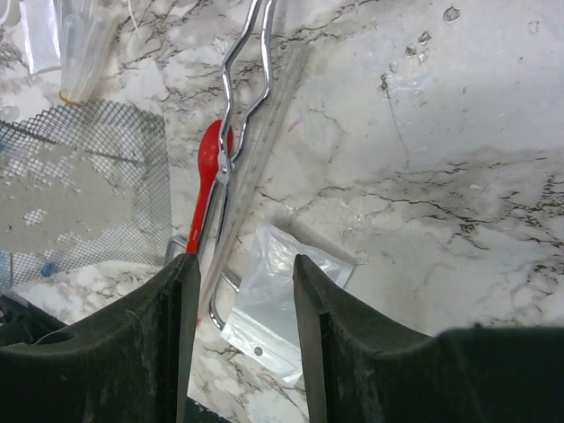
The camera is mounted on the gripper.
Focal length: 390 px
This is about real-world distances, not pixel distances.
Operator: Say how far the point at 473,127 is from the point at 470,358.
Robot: Somewhere around 149 mm.
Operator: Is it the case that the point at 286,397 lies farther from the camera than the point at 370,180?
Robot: Yep
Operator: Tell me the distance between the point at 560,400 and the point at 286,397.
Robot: About 257 mm apart.
